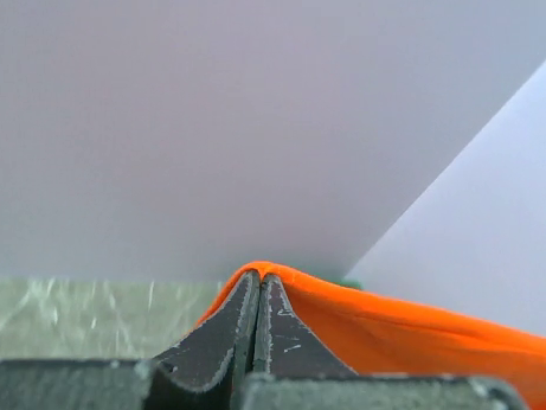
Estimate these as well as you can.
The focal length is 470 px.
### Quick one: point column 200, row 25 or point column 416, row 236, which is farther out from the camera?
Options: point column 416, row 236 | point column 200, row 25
point column 416, row 236

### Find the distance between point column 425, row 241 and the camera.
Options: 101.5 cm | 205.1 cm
101.5 cm

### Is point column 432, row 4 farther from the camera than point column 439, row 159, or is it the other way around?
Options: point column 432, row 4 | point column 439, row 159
point column 439, row 159

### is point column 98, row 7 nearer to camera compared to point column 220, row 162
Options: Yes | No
Yes

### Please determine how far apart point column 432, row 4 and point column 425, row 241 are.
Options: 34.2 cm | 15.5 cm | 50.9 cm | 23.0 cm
50.9 cm

